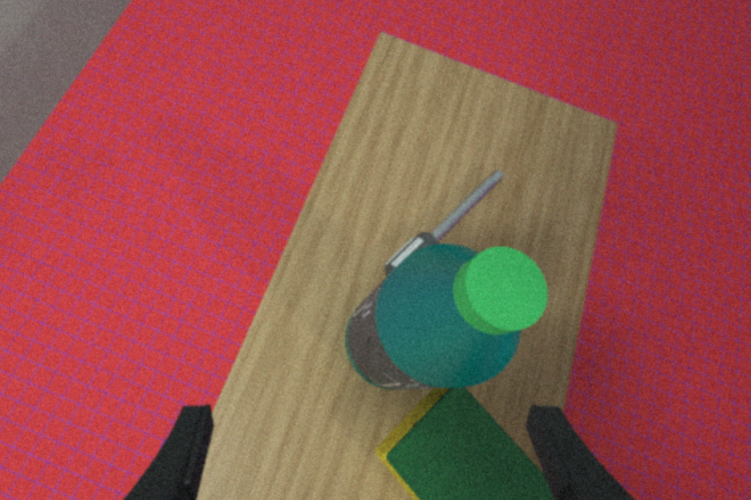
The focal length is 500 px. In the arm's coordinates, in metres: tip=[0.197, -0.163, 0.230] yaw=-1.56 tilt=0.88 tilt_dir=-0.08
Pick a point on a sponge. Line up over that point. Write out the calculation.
Sponge: at (467, 467)
Going straight down, the gripper lands at: (312, 402)
Offset right in the image ≈ 0.087 m
Offset up in the image ≈ -0.035 m
Image right, in the arm's axes = (cos(yaw), sin(yaw)) = (cos(-1.56), sin(-1.56)) = (0.011, -1.000)
Image up, in the arm's axes = (-sin(yaw), cos(yaw)) = (1.000, 0.011)
Move = offset right * image right + offset up * image up = 0.087 * (0.011, -1.000) + (-0.035) * (1.000, 0.011) = (-0.034, -0.087) m
New position = tip + move = (0.197, -0.163) + (-0.034, -0.087) = (0.163, -0.250) m
Distance to move = sqrt((-0.034)^2 + (-0.087)^2) = 0.093 m
Lined up to begin with (within 0.02 m)? 0.093 >= 0.02, so no
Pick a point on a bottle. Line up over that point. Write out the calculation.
Bottle: at (439, 317)
Going straight down, the gripper lands at: (312, 402)
Offset right in the image ≈ 0.038 m
Offset up in the image ≈ 0.034 m
Image right, in the arm's axes = (cos(yaw), sin(yaw)) = (cos(-1.56), sin(-1.56)) = (0.011, -1.000)
Image up, in the arm's axes = (-sin(yaw), cos(yaw)) = (1.000, 0.011)
Move = offset right * image right + offset up * image up = 0.038 * (0.011, -1.000) + 0.034 * (1.000, 0.011) = (0.034, -0.038) m
New position = tip + move = (0.197, -0.163) + (0.034, -0.038) = (0.231, -0.201) m
Distance to move = sqrt(0.034^2 + (-0.038)^2) = 0.051 m
Lined up to begin with (within 0.02 m)? 0.051 >= 0.02, so no
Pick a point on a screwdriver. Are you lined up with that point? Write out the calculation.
Screwdriver: at (446, 222)
Going straight down, the gripper lands at: (312, 402)
Offset right in the image ≈ 0.096 m
Offset up in the image ≈ 0.124 m
Image right, in the arm's axes = (cos(yaw), sin(yaw)) = (cos(-1.56), sin(-1.56)) = (0.011, -1.000)
Image up, in the arm's axes = (-sin(yaw), cos(yaw)) = (1.000, 0.011)
Move = offset right * image right + offset up * image up = 0.096 * (0.011, -1.000) + 0.124 * (1.000, 0.011) = (0.125, -0.095) m
New position = tip + move = (0.197, -0.163) + (0.125, -0.095) = (0.322, -0.258) m
Distance to move = sqrt(0.125^2 + (-0.095)^2) = 0.157 m
Lined up (within 0.02 m)? 0.157 >= 0.02, so no
